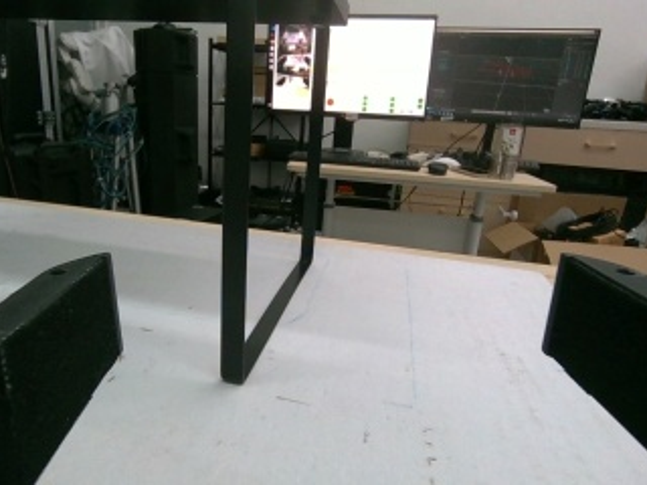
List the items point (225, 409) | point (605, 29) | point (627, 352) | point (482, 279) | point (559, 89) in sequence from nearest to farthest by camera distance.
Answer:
point (627, 352)
point (225, 409)
point (482, 279)
point (559, 89)
point (605, 29)

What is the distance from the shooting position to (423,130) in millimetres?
2348

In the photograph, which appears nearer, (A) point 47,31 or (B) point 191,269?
(B) point 191,269

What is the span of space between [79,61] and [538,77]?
7.707 ft

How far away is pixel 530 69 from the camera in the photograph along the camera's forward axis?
1.55 metres

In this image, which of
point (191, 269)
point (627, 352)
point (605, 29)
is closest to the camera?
point (627, 352)

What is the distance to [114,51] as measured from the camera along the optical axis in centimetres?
255.9

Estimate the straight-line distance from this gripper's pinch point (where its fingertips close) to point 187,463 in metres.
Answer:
0.11

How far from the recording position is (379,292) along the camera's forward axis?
0.35 meters

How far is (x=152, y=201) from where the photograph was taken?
2.48 m

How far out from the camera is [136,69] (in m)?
2.34

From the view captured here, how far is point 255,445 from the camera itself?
18.4 centimetres

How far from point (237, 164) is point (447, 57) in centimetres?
160.7

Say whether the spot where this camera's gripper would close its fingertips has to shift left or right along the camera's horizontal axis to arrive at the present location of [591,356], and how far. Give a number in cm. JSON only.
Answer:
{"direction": "right", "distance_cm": 5.1}

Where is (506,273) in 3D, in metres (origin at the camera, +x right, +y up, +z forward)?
(0.169, -0.029, 0.421)

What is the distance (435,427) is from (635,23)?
10.392 feet

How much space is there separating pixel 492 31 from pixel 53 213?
1.55 meters

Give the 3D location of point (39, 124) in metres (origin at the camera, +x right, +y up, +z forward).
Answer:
(-1.478, 0.615, 2.164)

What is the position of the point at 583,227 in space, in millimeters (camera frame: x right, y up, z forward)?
(1205, 71, 2135)

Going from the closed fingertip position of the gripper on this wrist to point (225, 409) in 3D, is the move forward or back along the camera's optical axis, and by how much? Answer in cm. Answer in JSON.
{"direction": "forward", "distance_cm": 9.0}

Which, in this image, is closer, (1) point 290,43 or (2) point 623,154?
(1) point 290,43

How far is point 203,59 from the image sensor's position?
3.07m

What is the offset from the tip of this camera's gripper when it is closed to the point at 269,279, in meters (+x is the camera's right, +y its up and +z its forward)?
(-0.045, -0.024, 0.245)

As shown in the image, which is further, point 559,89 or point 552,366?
point 559,89

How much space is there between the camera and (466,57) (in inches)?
62.19

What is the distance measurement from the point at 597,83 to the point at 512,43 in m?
1.47

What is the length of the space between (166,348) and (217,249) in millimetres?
182
